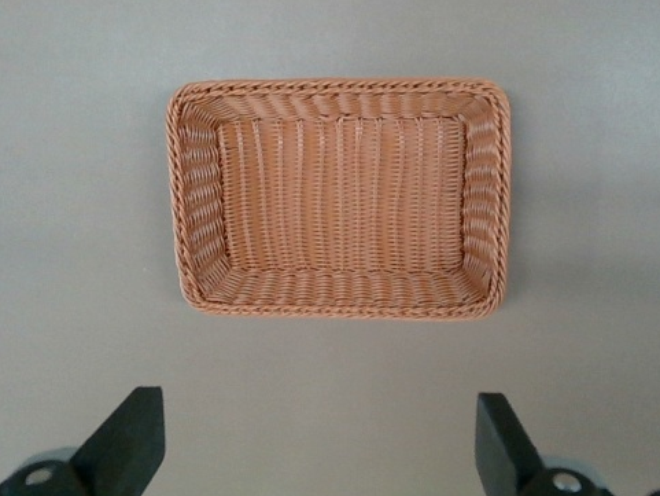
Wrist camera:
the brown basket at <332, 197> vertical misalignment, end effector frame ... 5.0 cm up.
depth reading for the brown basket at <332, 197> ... 59.9 cm.
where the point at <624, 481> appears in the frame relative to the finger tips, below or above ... Below.
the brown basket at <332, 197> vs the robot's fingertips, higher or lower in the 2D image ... Higher.
